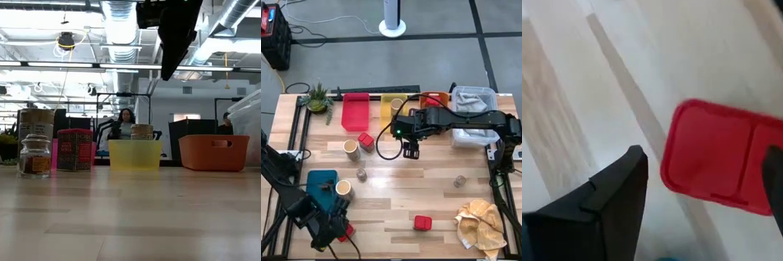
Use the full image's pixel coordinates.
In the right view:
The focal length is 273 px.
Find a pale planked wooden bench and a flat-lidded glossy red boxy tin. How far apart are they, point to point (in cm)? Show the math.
Pale planked wooden bench: at (534, 59), depth: about 23.3 cm
Flat-lidded glossy red boxy tin: at (731, 154), depth: about 13.3 cm
Gap in the image plane: about 16.5 cm
Depth gap = 23.3 - 13.3 = 10.0 cm
Distance = sqrt(gap in the image plane^2 + depth gap^2) = sqrt(16.5^2 + 10.0^2) = 19.3 cm
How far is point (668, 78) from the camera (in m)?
0.225
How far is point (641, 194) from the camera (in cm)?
9.2
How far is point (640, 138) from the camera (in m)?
0.222
